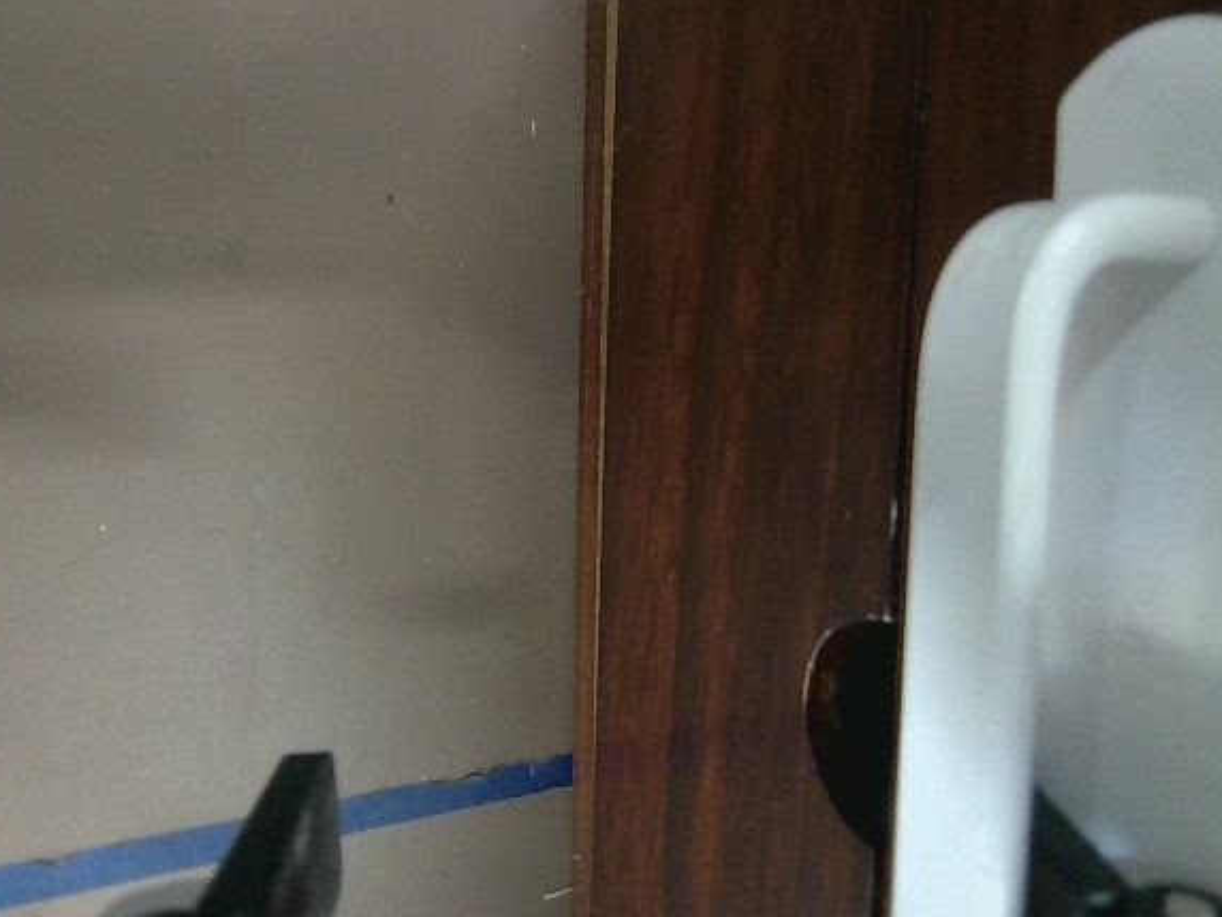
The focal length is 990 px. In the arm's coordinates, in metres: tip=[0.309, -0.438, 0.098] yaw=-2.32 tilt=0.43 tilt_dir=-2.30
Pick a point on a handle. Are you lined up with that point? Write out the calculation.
Handle: pixel (1032, 405)
Spot straight below the gripper: (438, 605)
Gap right in the image ≈ 0.012 m
Gap up in the image ≈ 0.063 m
Image right, in the arm's axes = (cos(yaw), sin(yaw)) = (cos(-2.32), sin(-2.32)) = (-0.681, -0.732)
Image up, in the arm's axes = (-sin(yaw), cos(yaw)) = (0.732, -0.681)
Move = gap right * image right + gap up * image up = 0.012 * (-0.681, -0.732) + 0.063 * (0.732, -0.681) = (0.038, -0.052) m
New position = tip + move = (0.309, -0.438) + (0.038, -0.052) = (0.347, -0.490) m
Distance to move = sqrt(0.038^2 + (-0.052)^2) = 0.064 m
Lined up (within 0.02 m)? 0.064 >= 0.02, so no
